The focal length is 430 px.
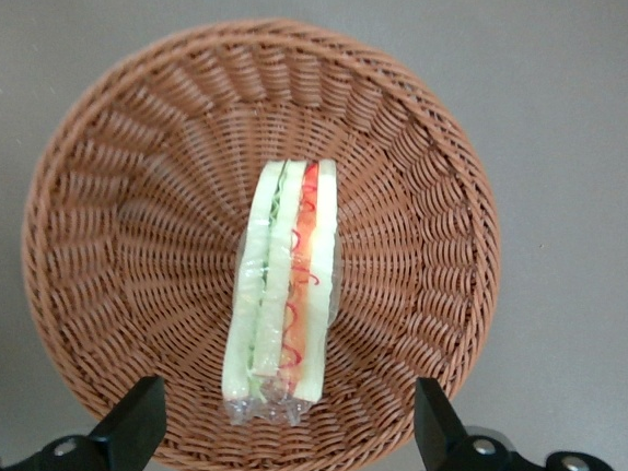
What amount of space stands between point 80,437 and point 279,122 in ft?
0.749

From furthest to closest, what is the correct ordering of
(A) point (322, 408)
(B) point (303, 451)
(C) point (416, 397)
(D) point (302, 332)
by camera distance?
(A) point (322, 408), (B) point (303, 451), (D) point (302, 332), (C) point (416, 397)

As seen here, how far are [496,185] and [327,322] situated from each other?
18.1cm

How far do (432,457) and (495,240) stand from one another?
0.550 ft

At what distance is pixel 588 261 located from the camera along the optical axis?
32.0 centimetres

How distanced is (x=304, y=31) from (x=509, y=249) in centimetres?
21.3

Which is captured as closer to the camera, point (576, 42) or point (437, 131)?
point (437, 131)

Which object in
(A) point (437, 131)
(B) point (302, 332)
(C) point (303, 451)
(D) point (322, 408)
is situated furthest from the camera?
(D) point (322, 408)

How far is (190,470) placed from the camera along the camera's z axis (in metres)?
0.279

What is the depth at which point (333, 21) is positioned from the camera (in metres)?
0.300

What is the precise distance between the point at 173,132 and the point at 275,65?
8.5 centimetres

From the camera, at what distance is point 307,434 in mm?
296

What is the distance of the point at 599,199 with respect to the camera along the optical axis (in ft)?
1.031

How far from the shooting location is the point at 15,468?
105 mm

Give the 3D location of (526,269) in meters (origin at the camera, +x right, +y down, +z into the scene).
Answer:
(0.163, 0.026, 0.320)

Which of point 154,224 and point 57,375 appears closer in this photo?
point 154,224

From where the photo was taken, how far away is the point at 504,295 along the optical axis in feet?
1.056

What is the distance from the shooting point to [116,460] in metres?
0.113

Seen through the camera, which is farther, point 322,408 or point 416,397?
point 322,408

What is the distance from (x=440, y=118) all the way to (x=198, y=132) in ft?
0.525

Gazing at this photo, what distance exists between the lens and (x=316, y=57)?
0.253 metres

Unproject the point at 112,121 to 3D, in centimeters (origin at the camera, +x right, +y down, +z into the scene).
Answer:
(-12.3, -6.9, 26.3)

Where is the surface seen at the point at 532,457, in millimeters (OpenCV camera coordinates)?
(180, 183, 338)
